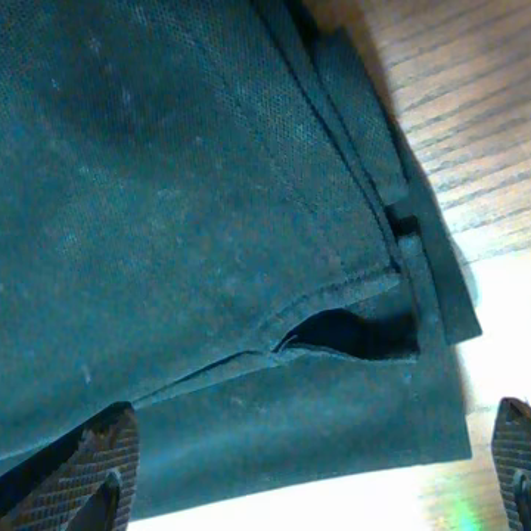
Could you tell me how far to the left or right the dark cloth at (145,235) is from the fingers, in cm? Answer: 4.8 centimetres to the left
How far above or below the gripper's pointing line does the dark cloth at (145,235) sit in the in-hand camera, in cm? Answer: 2.2 centimetres up
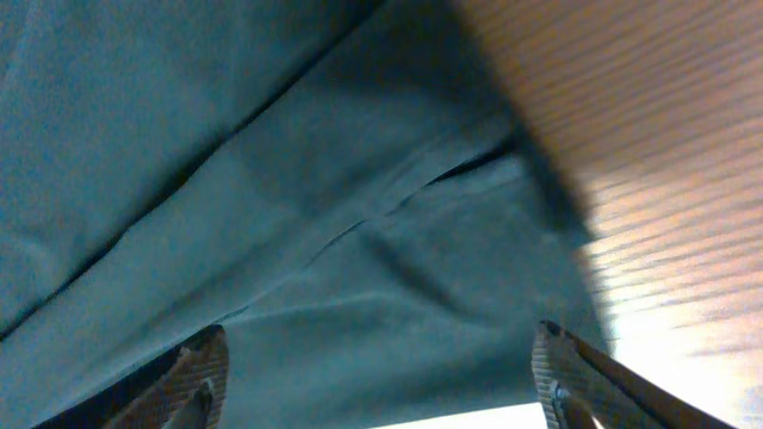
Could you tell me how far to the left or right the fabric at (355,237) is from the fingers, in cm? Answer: 0.9 centimetres to the left
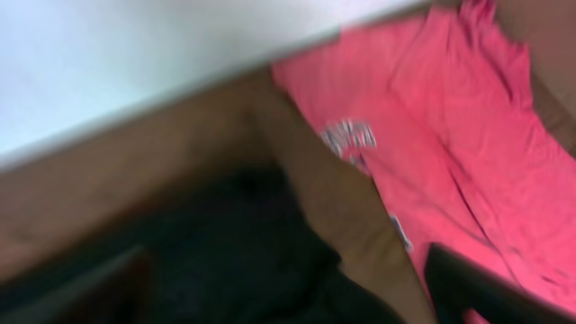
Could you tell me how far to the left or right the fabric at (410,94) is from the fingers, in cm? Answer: 18.9 centimetres to the right
